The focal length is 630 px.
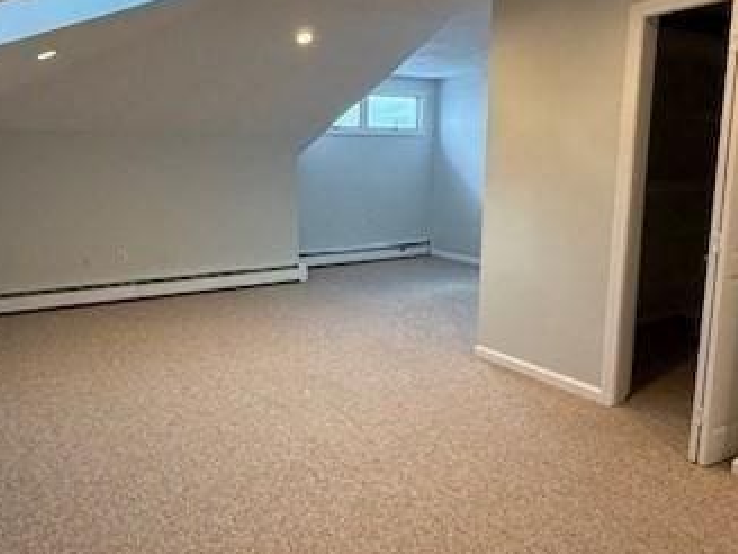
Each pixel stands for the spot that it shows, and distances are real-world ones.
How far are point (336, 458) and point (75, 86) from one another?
134 inches

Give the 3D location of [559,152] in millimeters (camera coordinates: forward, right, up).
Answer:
(3505, 1003, 682)

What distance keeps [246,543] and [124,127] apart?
13.9 feet

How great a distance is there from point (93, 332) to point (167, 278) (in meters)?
1.32

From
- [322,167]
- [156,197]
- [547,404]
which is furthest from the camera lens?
[322,167]

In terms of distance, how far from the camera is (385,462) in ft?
9.27

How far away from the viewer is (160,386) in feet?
11.9

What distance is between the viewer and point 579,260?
349 cm

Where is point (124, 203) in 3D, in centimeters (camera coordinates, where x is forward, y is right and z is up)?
(561, -227, 68)

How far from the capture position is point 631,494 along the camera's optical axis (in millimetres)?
2665

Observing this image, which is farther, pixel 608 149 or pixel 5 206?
pixel 5 206

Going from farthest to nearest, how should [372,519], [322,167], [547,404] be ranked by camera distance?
[322,167] → [547,404] → [372,519]

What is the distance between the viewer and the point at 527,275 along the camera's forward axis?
3791 millimetres

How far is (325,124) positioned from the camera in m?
6.20

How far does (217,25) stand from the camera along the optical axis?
13.1 feet

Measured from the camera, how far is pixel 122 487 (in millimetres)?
2538

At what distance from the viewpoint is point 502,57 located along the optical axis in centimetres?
370

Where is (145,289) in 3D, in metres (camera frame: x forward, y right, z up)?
(5.76, -2.12, -0.11)

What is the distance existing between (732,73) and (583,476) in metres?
1.73

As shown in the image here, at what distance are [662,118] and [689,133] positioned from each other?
1.19 ft

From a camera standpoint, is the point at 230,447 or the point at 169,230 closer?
the point at 230,447

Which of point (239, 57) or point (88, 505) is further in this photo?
point (239, 57)

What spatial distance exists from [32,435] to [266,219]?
12.3ft
